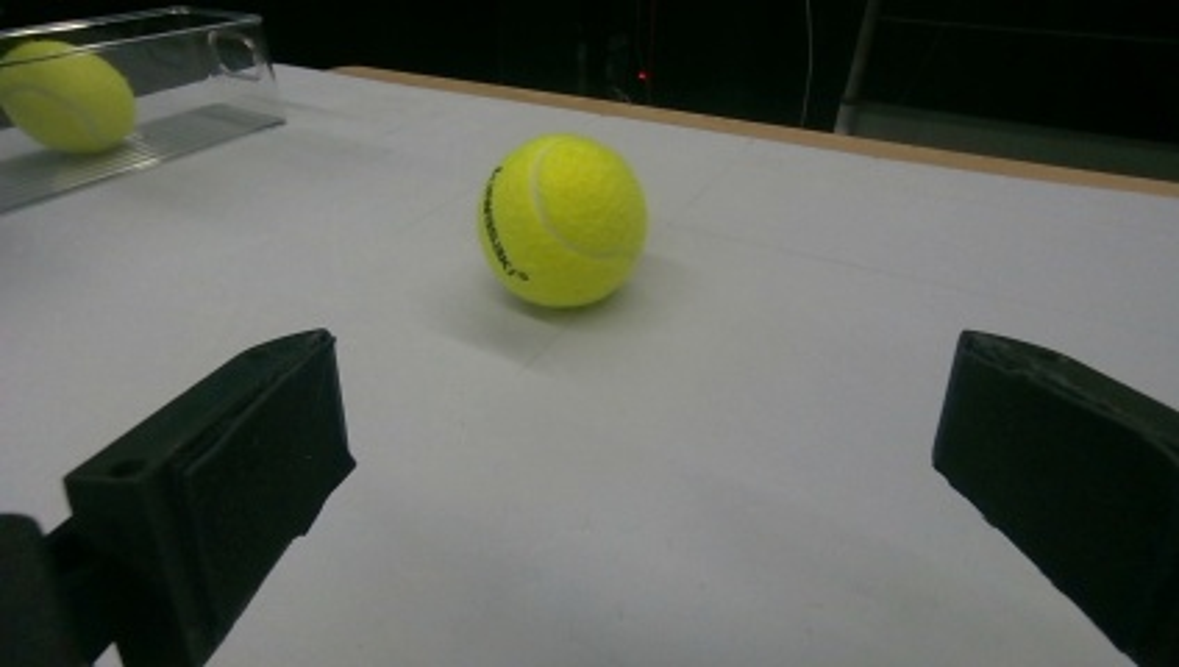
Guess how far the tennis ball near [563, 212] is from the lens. approx. 20.7 cm
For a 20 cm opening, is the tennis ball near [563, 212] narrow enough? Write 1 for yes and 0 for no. 1
